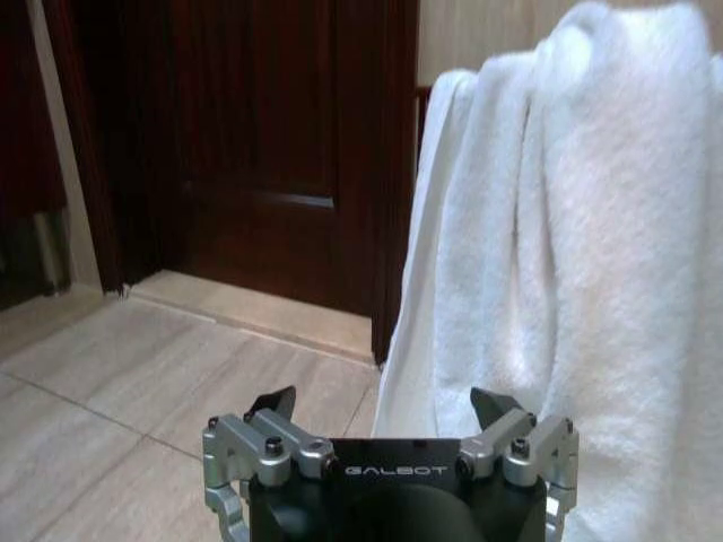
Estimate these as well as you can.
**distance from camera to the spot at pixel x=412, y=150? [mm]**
565 millimetres.

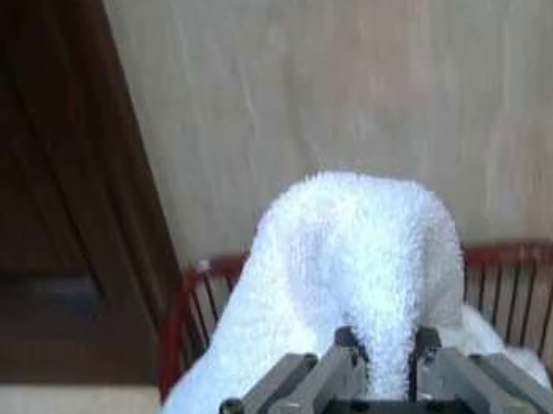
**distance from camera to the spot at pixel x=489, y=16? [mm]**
362 millimetres.

